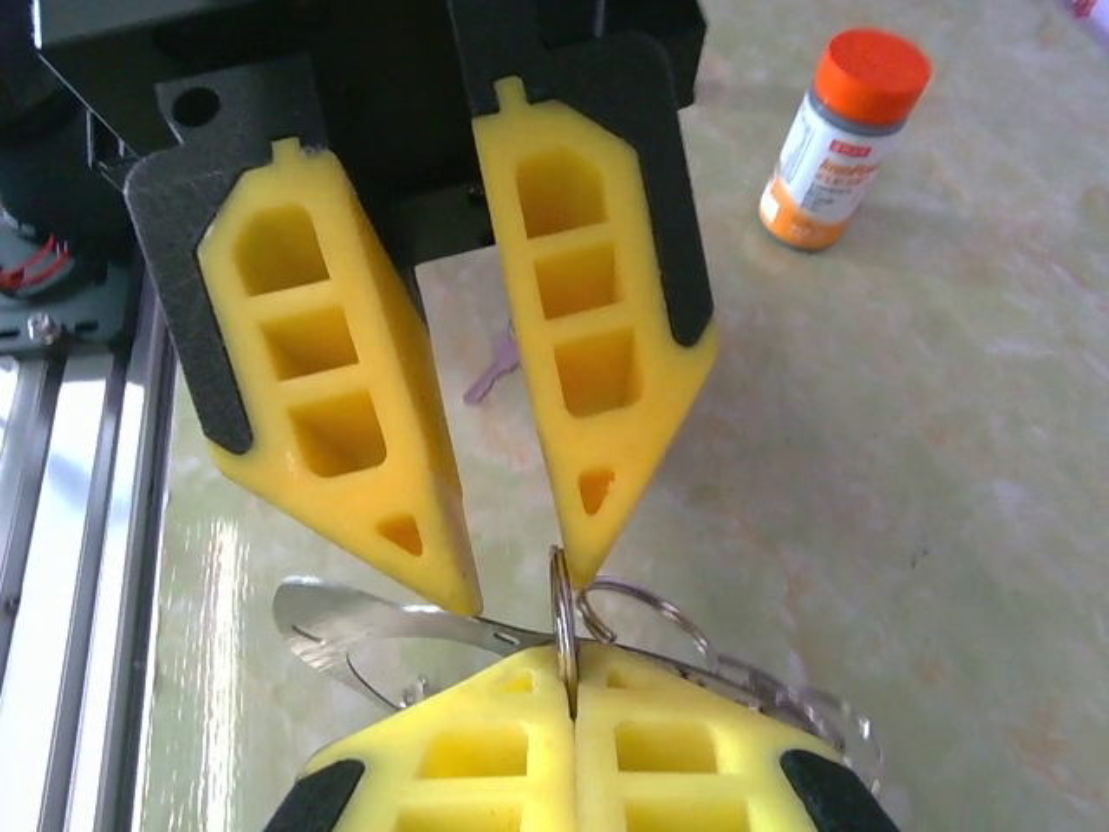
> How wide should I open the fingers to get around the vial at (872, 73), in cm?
The true width of the vial at (872, 73) is 4.9 centimeters.
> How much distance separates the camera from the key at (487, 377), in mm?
Relative to the camera, the key at (487, 377) sits at a depth of 343 millimeters.
